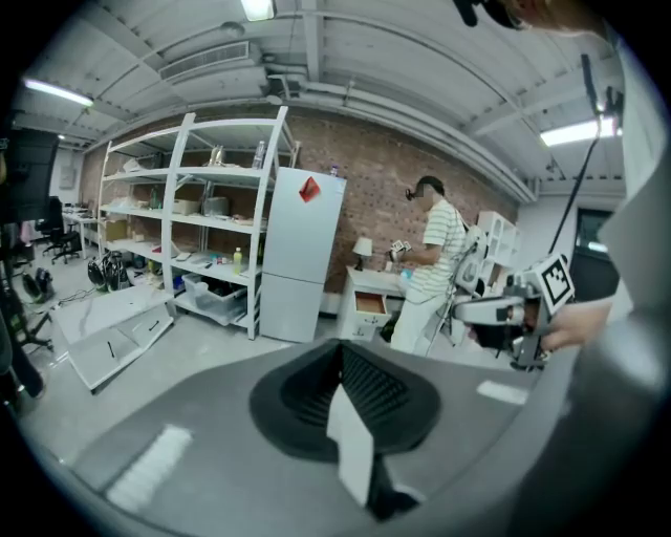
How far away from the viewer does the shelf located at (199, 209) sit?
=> 1519 millimetres from the camera.
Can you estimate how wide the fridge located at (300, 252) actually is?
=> 541 millimetres
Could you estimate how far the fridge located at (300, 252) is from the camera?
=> Estimated at 1227 millimetres.
